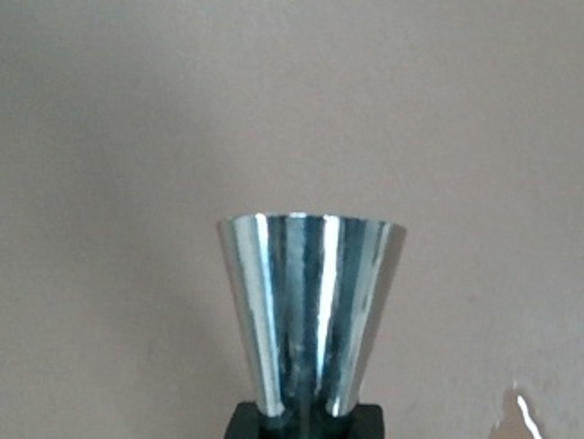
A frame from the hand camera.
The straight-line distance between the shiny metal jigger at 306,310 and the spot at pixel 212,369 is 25 centimeters.
In this image, the depth of the shiny metal jigger at 306,310 is roughly 14 centimeters.
The actual distance between the spot at pixel 101,241 and the spot at pixel 121,4 is close to 13 centimeters.
Between the spot at pixel 176,263 and the spot at pixel 311,267, the one that comes first in depth is the spot at pixel 311,267.
From the viewpoint of this photo, the spot at pixel 212,369 is 37 centimeters away.
The picture puts the spot at pixel 403,148 at a depth of 37 centimeters.
The straight-line distance between the spot at pixel 160,259 and the spot at pixel 403,148 is 14 centimeters.
